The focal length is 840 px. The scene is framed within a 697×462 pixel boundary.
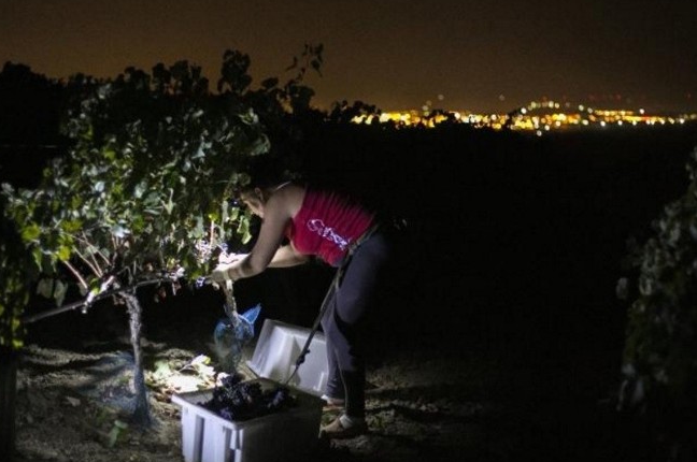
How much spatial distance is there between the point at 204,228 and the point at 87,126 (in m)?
1.13

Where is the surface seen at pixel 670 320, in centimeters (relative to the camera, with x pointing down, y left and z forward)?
(30, -109, 283)

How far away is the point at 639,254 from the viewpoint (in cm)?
331

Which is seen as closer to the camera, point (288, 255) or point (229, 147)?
point (229, 147)

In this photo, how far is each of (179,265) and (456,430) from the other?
2254mm

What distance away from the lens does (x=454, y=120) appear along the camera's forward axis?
14.8 meters

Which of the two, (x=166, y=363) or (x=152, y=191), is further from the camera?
(x=166, y=363)

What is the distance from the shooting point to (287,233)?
5720mm

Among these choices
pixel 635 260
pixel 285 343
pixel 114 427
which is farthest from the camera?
pixel 285 343

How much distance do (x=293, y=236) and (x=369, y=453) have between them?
152 cm

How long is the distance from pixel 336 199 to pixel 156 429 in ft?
6.67

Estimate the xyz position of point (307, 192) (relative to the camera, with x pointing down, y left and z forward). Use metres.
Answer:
(-0.25, 0.27, 5.49)

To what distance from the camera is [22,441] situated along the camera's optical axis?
5.25m

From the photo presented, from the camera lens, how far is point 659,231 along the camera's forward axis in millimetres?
3246

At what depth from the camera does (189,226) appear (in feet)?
17.6

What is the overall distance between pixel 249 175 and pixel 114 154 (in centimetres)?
110

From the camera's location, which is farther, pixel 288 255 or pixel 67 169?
pixel 288 255

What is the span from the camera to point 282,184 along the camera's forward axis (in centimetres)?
554

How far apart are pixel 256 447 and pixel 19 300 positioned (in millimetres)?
1564

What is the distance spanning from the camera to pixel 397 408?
642 cm

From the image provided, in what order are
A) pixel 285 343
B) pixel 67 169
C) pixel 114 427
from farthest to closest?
pixel 285 343 → pixel 114 427 → pixel 67 169

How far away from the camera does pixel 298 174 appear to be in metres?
6.51

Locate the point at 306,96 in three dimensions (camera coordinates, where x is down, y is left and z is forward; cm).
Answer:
(-84, 26, 519)
